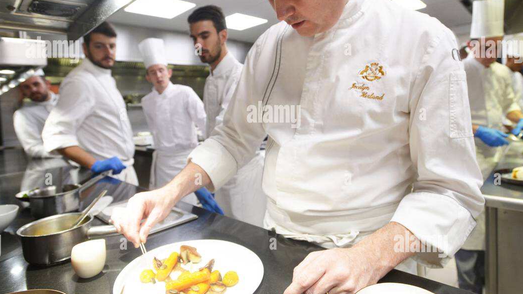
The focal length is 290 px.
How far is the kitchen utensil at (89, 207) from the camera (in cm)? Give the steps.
Endpoints: (105, 190), (74, 227)
Actual size ≈ 16.3 cm
Size in pixels = √((105 - 74)² + (227 - 190)²) = 48 px
Distance = focal length · actual size / size in pixels = 290 · 16.3 / 48 = 98.5 cm
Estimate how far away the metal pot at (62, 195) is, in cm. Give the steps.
Endpoints: (26, 196), (106, 176)
Actual size ≈ 34.1 cm
Size in pixels = √((106 - 26)² + (196 - 176)²) = 82 px
Distance = focal length · actual size / size in pixels = 290 · 34.1 / 82 = 120.6 cm
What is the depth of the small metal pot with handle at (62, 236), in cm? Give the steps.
Endpoints: (23, 256), (115, 228)
Actual size ≈ 27.0 cm
Size in pixels = √((115 - 23)² + (256 - 228)²) = 96 px
Distance = focal length · actual size / size in pixels = 290 · 27.0 / 96 = 81.6 cm
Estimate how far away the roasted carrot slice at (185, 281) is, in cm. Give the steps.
Endpoints: (165, 289), (210, 271)
Actual size ≈ 11.0 cm
Size in pixels = √((210 - 165)² + (289 - 271)²) = 48 px
Distance = focal length · actual size / size in pixels = 290 · 11.0 / 48 = 66.5 cm
